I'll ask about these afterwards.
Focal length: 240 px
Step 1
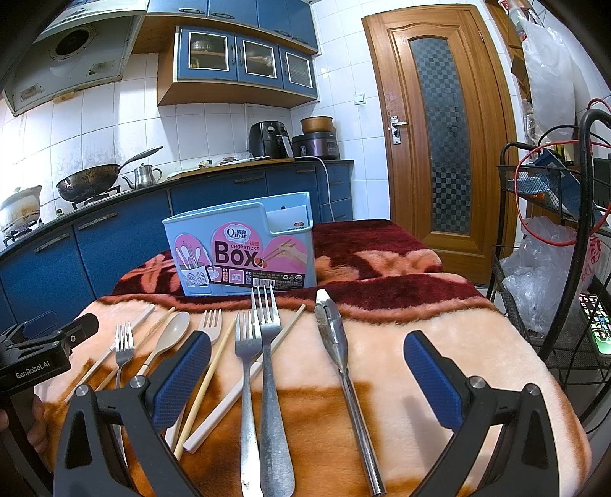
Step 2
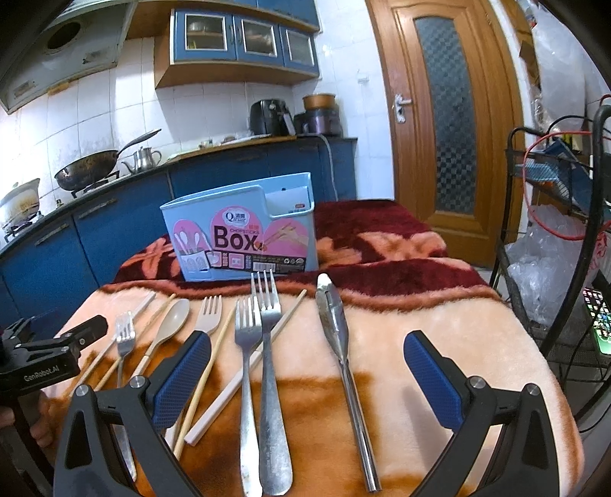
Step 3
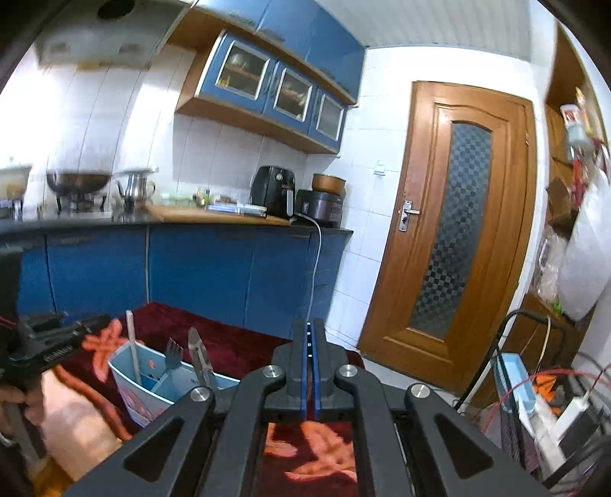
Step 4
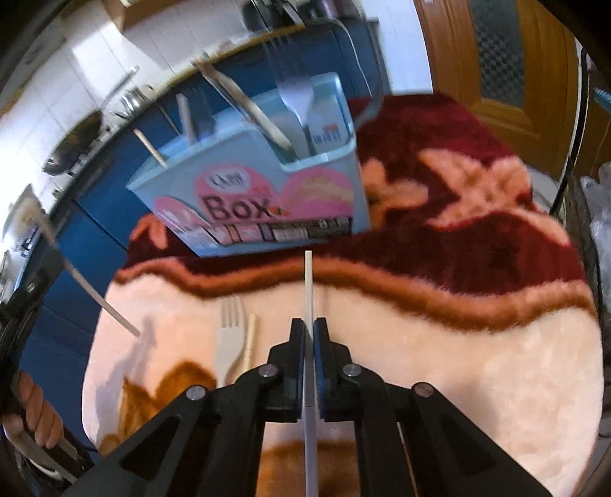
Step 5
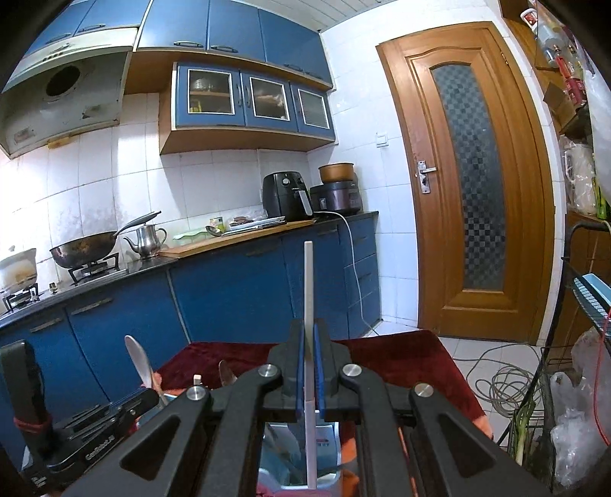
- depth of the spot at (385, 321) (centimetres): 160.9
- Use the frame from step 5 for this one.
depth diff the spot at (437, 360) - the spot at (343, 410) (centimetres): 25.8
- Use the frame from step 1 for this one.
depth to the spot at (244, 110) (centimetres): 134.9
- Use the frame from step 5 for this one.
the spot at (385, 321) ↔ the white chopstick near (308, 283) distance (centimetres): 162.4
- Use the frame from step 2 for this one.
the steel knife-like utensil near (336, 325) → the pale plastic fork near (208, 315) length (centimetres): 12.6
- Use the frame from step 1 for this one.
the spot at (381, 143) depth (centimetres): 133.9
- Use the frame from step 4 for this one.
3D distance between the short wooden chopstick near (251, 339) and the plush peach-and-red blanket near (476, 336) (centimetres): 14.8
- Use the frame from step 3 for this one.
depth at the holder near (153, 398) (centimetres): 17.7
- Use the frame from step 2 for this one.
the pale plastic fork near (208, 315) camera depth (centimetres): 21.4
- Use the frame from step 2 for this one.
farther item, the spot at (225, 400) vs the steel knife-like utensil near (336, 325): steel knife-like utensil near (336, 325)
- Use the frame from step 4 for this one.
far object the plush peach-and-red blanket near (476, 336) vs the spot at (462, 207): spot at (462, 207)
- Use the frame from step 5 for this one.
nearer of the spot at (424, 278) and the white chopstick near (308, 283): white chopstick near (308, 283)
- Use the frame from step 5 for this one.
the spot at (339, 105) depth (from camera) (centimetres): 135.8
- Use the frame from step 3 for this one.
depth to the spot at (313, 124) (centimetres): 126.6
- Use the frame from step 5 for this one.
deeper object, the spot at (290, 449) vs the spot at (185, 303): spot at (185, 303)
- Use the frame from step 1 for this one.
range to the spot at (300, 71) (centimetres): 126.4
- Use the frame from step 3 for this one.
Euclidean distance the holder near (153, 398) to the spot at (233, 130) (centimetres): 143.9
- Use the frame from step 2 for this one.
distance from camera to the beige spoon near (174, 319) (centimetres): 21.0
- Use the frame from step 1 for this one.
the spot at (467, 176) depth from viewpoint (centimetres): 103.9
